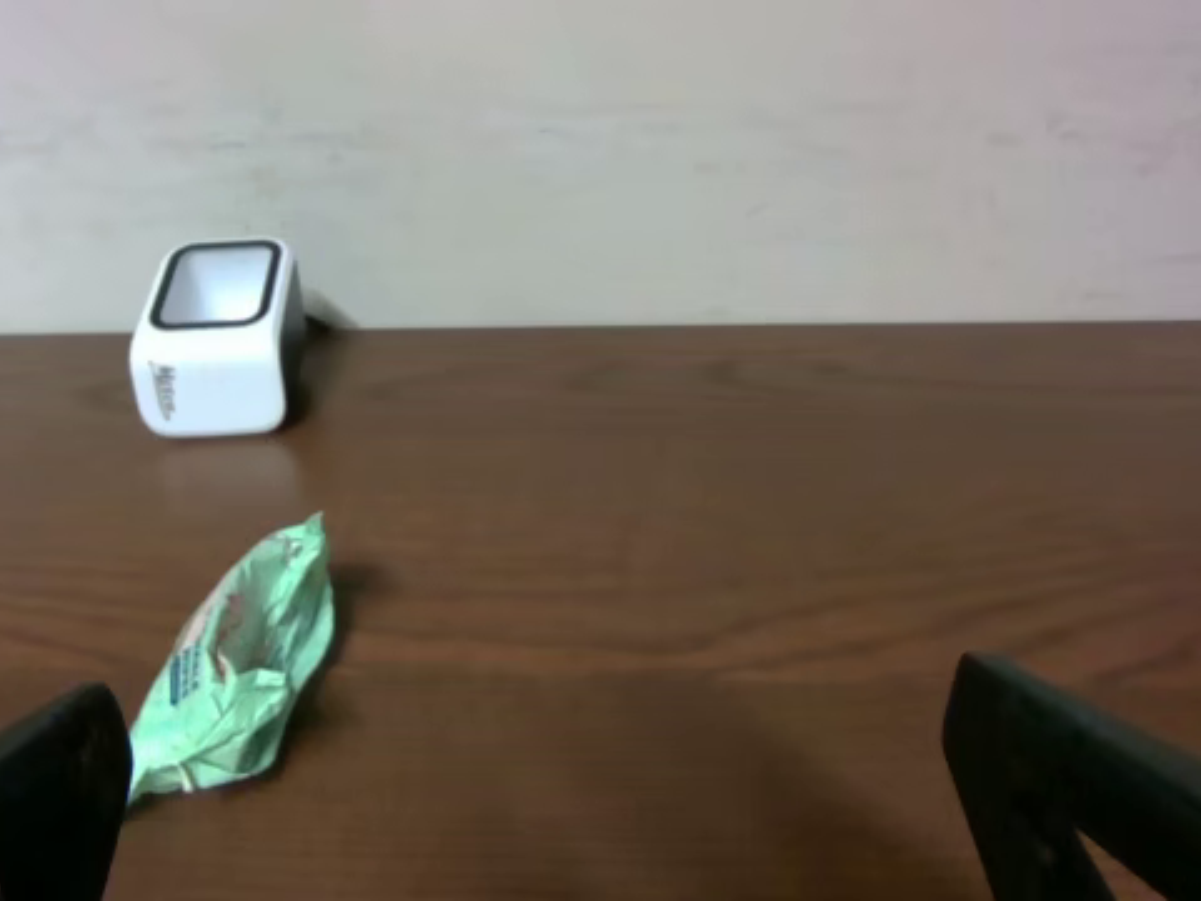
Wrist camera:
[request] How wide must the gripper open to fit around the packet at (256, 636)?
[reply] 4.7 cm
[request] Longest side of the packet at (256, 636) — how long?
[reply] 10.9 cm
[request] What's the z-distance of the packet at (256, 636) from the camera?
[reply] 29.0 cm
